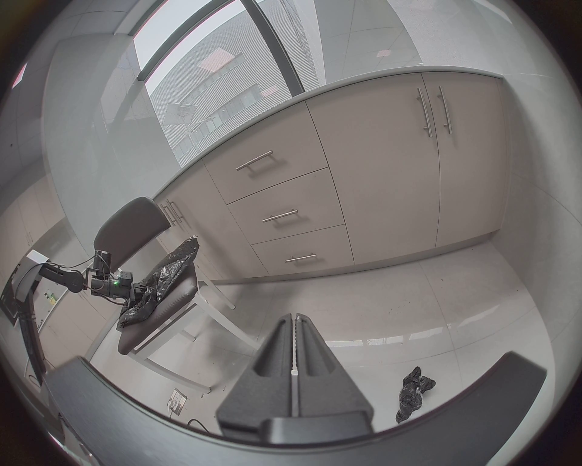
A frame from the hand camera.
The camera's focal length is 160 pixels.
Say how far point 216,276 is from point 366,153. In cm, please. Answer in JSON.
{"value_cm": 109.8}

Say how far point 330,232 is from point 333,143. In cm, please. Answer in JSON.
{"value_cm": 33.1}

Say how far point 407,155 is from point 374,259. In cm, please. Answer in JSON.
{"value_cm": 43.9}

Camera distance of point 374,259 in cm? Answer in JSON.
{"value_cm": 64.2}

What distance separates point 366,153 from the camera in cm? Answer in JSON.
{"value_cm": 42.7}

